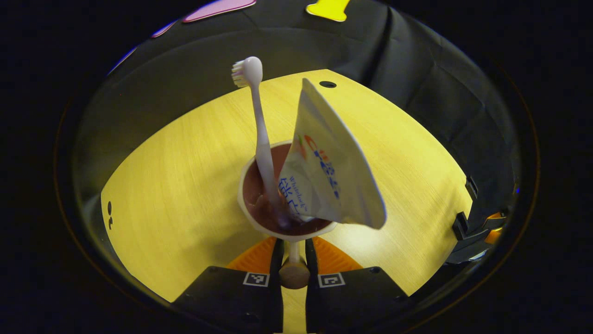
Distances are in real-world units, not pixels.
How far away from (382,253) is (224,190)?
0.282 metres

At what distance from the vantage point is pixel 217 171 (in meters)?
0.235

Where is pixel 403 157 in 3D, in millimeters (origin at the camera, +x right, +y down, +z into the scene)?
(233, -32, 258)

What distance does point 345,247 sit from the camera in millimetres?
181

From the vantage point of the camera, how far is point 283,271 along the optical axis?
0.076 m

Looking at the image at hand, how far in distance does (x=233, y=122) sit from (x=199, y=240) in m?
0.275

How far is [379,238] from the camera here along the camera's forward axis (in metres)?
0.185

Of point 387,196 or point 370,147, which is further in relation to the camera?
point 370,147

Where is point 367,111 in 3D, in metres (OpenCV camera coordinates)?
(0.187, -0.177, 0.325)

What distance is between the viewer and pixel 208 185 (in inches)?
8.74

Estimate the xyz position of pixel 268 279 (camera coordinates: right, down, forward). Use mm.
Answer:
(-15, 70, 62)

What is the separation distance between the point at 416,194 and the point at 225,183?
35.5 centimetres

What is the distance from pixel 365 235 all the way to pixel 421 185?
180mm

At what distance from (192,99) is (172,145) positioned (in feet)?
0.474

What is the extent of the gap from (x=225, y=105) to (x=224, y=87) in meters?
0.062

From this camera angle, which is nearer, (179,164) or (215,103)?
(179,164)

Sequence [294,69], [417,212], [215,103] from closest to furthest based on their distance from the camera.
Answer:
[417,212] < [215,103] < [294,69]

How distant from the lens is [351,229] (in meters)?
0.194

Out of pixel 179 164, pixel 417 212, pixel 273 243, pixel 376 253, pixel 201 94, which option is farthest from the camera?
pixel 201 94

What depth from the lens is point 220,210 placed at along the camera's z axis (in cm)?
20.3

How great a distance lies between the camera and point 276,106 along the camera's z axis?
12.52 inches

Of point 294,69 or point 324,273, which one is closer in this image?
point 324,273

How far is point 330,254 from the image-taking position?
0.097 metres
